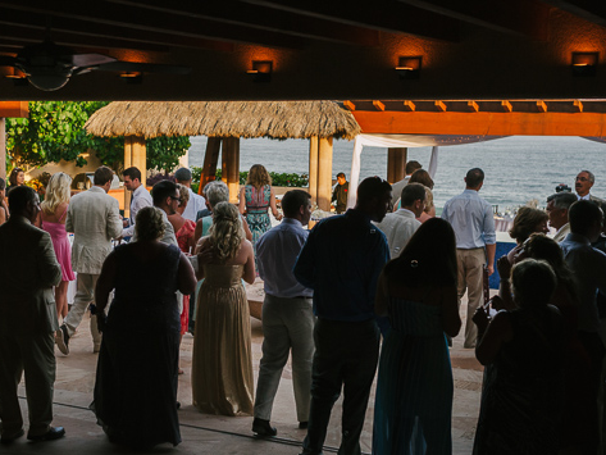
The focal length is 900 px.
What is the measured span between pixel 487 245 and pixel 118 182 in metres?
15.6

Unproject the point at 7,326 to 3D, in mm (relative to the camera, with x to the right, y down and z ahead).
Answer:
(-1812, 603, 5349)

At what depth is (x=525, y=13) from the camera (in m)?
4.95

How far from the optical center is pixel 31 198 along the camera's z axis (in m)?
5.36

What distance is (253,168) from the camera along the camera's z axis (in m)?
10.5

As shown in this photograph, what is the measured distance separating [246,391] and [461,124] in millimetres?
10936

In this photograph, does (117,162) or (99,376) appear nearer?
(99,376)

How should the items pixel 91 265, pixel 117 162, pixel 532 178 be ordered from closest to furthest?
pixel 91 265, pixel 117 162, pixel 532 178

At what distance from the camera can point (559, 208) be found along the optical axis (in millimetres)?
6212

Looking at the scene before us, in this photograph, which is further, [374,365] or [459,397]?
[459,397]

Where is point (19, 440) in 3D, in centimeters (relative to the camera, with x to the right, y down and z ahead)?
(-180, 136, 555)

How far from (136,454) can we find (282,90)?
258 cm

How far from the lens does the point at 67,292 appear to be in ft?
28.9

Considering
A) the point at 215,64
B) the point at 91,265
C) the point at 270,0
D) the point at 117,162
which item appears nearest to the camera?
the point at 270,0

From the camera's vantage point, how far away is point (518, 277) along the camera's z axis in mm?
4070

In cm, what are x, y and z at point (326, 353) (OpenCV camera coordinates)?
(12, 69, 491)

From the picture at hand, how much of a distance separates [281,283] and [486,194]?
51.4 m

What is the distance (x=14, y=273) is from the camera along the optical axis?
5290mm

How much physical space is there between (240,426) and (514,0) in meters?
3.19

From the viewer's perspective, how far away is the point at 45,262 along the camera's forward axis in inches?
209

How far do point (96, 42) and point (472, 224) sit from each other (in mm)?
3969

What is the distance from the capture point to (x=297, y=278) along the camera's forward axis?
5088 mm

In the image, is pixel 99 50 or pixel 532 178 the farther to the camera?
pixel 532 178
